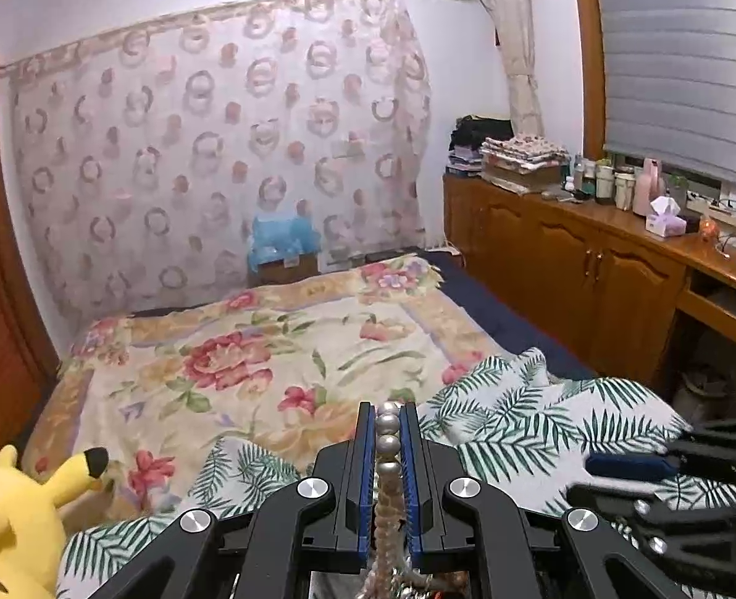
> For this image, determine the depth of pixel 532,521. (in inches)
2.7 inches
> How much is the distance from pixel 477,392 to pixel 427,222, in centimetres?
170.4 centimetres
